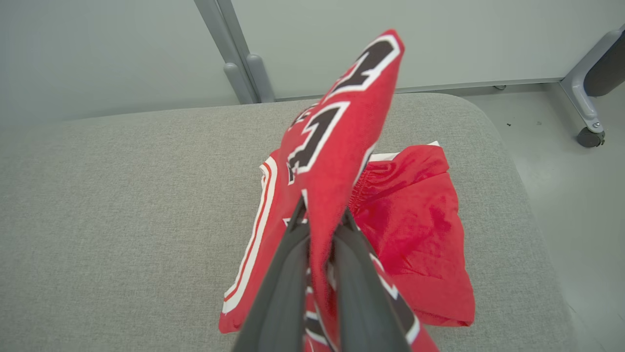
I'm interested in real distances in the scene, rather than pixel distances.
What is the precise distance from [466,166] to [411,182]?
0.106 meters

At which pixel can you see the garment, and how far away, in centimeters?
[415, 209], 23.0 centimeters

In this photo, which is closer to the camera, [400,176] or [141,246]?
[400,176]

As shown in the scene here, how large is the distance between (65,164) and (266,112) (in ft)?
1.019

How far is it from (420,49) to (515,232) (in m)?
0.505

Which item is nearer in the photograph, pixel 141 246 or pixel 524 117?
pixel 141 246

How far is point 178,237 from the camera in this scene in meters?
0.270

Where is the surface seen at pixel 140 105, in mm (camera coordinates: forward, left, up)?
(708, 510, 206)

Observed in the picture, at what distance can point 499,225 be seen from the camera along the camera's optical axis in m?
0.257

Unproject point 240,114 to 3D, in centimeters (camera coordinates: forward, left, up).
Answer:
(36.7, 10.7, 9.1)

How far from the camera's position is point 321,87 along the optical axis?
2.266 feet

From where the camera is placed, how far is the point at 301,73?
644mm

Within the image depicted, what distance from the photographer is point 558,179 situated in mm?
650

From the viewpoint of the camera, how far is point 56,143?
37.3cm

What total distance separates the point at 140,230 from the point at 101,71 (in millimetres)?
577

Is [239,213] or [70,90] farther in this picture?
[70,90]

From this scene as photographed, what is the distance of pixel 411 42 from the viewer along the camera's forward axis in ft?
1.884

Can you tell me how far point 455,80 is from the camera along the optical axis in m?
0.691
